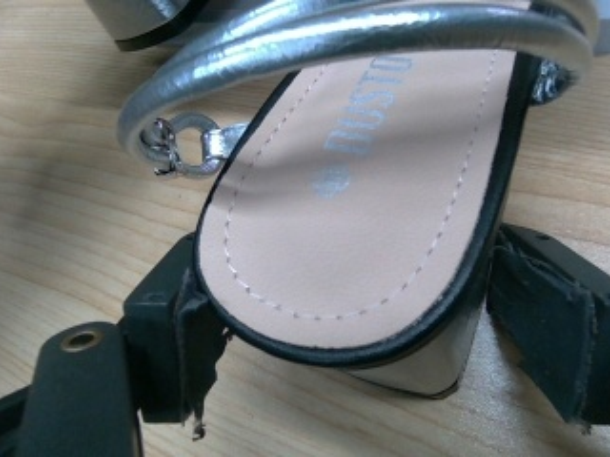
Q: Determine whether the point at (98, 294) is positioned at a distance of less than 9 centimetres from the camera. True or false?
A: false
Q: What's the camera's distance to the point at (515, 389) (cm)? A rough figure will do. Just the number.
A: 9
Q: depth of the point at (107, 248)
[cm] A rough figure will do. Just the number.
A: 16
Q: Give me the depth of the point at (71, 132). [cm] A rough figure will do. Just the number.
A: 21
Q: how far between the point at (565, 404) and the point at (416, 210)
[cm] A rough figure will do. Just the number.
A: 4
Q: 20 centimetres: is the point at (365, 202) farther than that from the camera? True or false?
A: false
